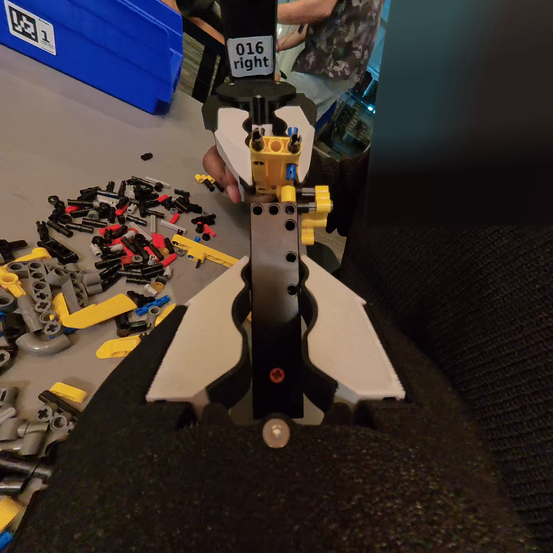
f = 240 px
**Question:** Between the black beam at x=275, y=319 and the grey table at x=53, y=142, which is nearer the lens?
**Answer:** The black beam.

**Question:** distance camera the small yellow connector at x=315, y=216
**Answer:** Approximately 14.4 centimeters.

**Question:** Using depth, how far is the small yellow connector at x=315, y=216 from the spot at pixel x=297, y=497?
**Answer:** Approximately 12.7 centimeters.

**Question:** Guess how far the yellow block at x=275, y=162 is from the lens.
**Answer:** Approximately 11.9 centimeters.

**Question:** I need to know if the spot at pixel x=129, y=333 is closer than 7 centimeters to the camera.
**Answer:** No.

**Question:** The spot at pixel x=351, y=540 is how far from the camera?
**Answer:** Approximately 3.8 centimeters.

